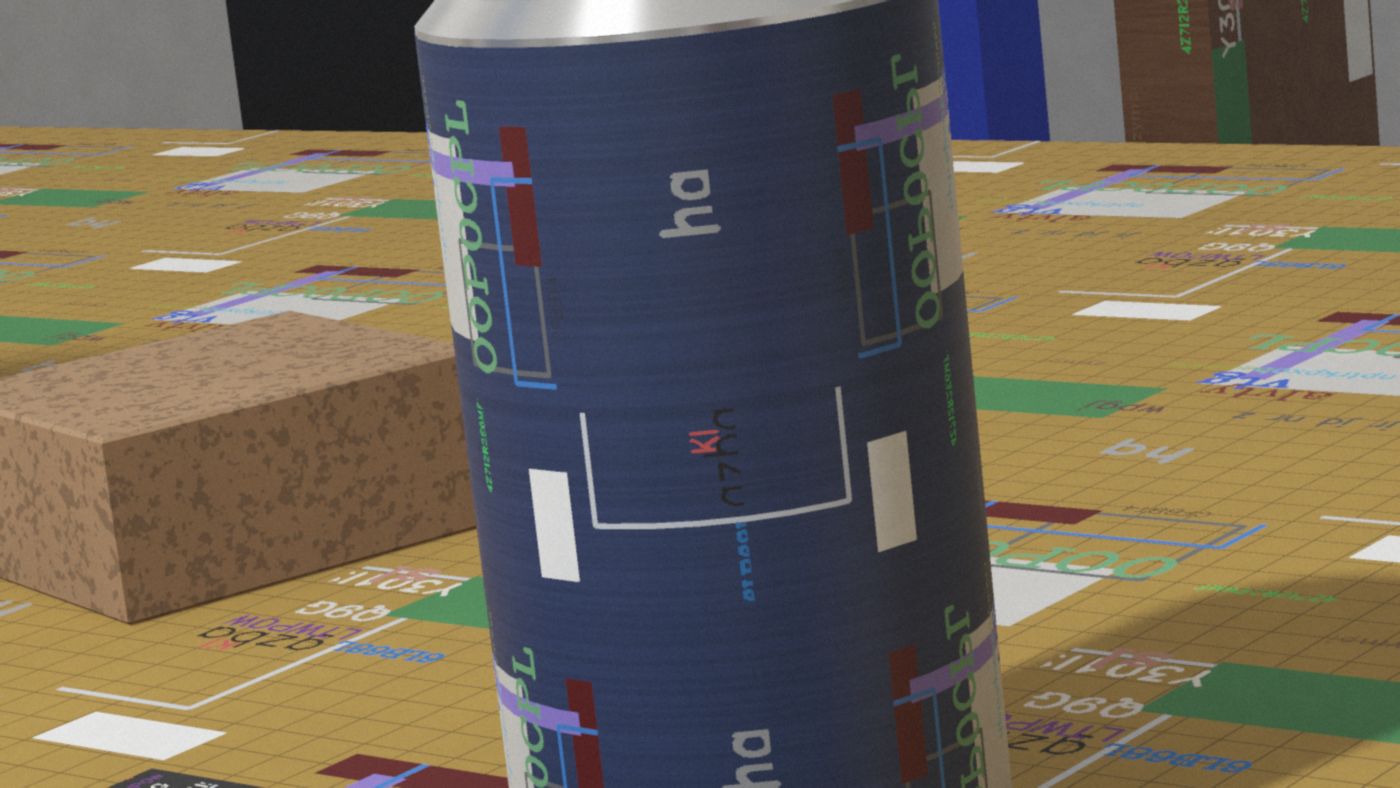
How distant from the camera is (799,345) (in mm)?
447

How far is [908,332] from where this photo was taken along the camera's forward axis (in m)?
0.456

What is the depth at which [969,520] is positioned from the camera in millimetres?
470

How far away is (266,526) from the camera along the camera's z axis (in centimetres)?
66.6

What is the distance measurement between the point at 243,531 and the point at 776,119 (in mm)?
247

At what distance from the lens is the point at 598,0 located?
44.1 centimetres

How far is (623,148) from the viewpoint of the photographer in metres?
0.441

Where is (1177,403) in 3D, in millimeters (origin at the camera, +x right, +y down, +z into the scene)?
(94, 2, 730)

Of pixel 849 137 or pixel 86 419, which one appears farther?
pixel 86 419

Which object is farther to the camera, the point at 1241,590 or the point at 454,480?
the point at 454,480

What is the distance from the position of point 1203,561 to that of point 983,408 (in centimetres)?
13.0

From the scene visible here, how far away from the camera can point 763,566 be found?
1.480 ft

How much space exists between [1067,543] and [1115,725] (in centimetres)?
10.1

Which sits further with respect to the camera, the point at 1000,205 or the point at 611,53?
the point at 1000,205

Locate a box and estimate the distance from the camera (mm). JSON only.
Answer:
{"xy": [228, 462], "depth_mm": 660}

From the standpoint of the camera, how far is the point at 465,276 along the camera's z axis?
1.514 ft

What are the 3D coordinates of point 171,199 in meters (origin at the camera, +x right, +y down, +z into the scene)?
(-0.160, -0.059, 1.126)

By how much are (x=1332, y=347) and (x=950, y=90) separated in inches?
76.72
